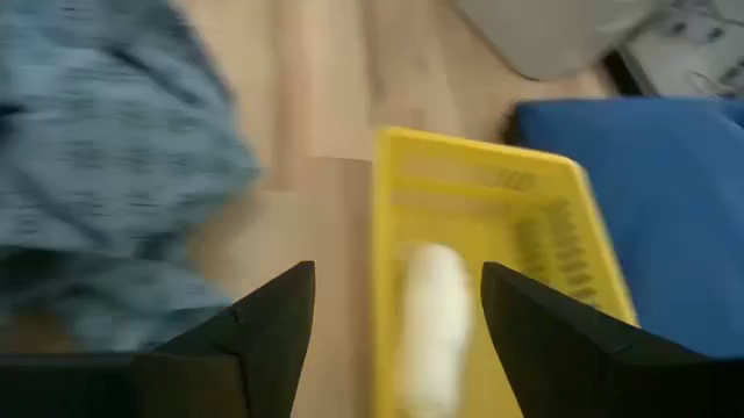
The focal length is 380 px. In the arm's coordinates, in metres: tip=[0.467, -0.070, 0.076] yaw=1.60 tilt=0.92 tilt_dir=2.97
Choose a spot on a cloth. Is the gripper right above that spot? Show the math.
Cloth: pixel (124, 157)
Going straight down, the gripper lands at: (377, 303)
Error right in the image: about -0.088 m
Error up in the image: about 0.036 m
Image right, in the arm's axes = (cos(yaw), sin(yaw)) = (cos(1.60), sin(1.60)) = (-0.029, 1.000)
Image up, in the arm's axes = (-sin(yaw), cos(yaw)) = (-1.000, -0.029)
Move = error right * image right + error up * image up = -0.088 * (-0.029, 1.000) + 0.036 * (-1.000, -0.029) = (-0.033, -0.089) m
Goal = tip + move = (0.467, -0.070) + (-0.033, -0.089) = (0.434, -0.159) m
Length of the move = sqrt((-0.033)^2 + (-0.089)^2) = 0.095 m
Lined up (within 0.02 m)? 0.095 >= 0.02, so no
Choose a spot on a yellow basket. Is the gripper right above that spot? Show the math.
Yellow basket: pixel (489, 199)
Going straight down, the gripper lands at: (377, 303)
Error right in the image: about 0.076 m
Error up in the image: about 0.076 m
Image right, in the arm's axes = (cos(yaw), sin(yaw)) = (cos(1.60), sin(1.60)) = (-0.029, 1.000)
Image up, in the arm's axes = (-sin(yaw), cos(yaw)) = (-1.000, -0.029)
Move = error right * image right + error up * image up = 0.076 * (-0.029, 1.000) + 0.076 * (-1.000, -0.029) = (-0.078, 0.074) m
Goal = tip + move = (0.467, -0.070) + (-0.078, 0.074) = (0.389, 0.004) m
Length of the move = sqrt((-0.078)^2 + 0.074^2) = 0.108 m
Lined up (within 0.02 m)? 0.108 >= 0.02, so no
